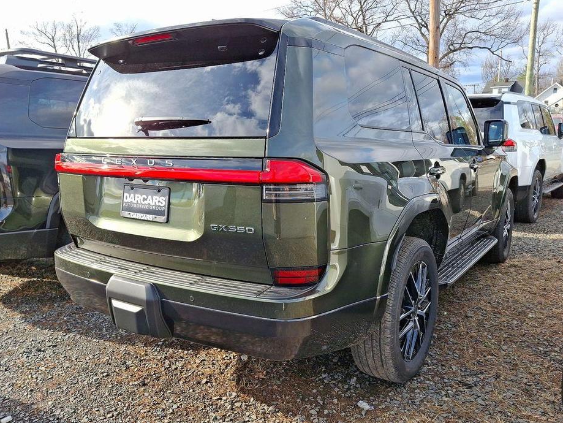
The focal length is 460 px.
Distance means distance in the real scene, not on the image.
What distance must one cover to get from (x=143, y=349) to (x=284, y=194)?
1.90 m

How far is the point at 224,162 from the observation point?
6.50 ft

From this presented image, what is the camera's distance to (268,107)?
198cm

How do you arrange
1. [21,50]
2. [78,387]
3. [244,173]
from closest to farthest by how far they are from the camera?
[244,173] < [78,387] < [21,50]

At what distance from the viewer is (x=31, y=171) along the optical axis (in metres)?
3.78

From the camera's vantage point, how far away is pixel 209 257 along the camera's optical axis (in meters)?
2.11

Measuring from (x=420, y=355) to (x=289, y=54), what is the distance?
194 centimetres

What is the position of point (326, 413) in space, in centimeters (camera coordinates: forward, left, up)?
(245, -24, -108)

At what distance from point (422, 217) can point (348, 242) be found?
1.03m

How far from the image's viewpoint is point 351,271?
6.77ft

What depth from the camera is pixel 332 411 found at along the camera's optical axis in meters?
2.46

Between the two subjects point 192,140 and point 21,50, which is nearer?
point 192,140

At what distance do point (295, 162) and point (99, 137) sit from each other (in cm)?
120

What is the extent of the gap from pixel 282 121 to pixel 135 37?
1009 millimetres

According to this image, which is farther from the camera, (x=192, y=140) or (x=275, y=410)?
(x=275, y=410)

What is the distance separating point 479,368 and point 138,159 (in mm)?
2391

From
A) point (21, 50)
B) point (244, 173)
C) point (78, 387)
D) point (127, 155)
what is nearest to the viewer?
point (244, 173)

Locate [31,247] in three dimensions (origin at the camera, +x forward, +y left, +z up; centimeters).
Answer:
(376, 206, -30)

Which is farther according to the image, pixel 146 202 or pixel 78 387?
pixel 78 387

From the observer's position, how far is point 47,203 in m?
3.84

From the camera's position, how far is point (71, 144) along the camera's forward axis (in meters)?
2.60

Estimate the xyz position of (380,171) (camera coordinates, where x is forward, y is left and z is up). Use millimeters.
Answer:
(2276, -495, 197)

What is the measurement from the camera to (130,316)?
2210 mm
